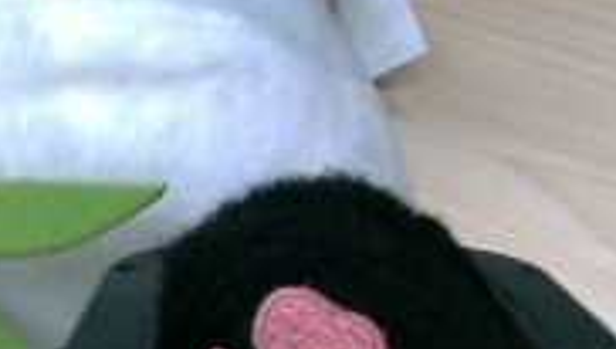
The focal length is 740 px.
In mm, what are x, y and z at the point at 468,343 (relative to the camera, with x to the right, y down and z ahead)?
(18, 19, 82)

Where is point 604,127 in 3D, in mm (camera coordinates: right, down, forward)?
(90, -14, 234)

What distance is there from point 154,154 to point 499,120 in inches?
5.47

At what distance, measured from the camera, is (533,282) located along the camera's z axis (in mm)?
95

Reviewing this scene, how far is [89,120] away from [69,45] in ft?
0.04

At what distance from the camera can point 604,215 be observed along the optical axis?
21.7 cm

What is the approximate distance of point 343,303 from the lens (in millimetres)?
82

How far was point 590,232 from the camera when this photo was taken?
21.3 centimetres

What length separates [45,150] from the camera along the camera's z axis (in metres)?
0.12

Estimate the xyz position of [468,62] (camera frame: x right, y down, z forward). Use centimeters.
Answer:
(5.1, -3.5, 24.7)

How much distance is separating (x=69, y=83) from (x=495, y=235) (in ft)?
0.43

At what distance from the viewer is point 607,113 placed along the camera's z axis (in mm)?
237

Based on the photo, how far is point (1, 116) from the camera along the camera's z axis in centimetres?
12.5

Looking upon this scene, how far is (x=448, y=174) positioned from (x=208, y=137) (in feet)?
0.36

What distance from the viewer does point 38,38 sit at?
0.13 meters

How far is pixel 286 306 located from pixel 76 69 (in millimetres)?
66

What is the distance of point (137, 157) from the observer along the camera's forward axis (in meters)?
0.12
